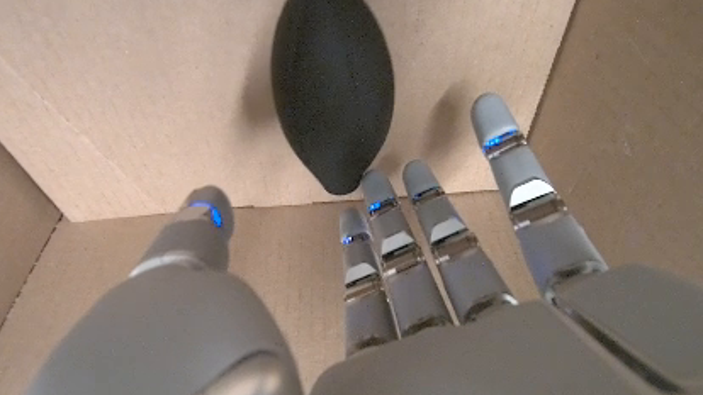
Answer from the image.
Input: Checking: how far is the blower seen at (330, 70) from my camera right now?
Output: 15.4 cm.
Input: which of the surface at (365, 34) and the surface at (46, 222) does the camera see from farther away
Output: The surface at (46, 222).
Input: Given 10 cm, is the surface at (335, 290) nearer the camera than that?
Output: No.
Input: Seen from the camera, which is farther off, the surface at (695, 258) or the surface at (613, 221)?
Output: The surface at (613, 221).
Input: What is the true 3D distance from the blower seen at (330, 70) to the surface at (564, 156)?
Output: 12.9 cm.
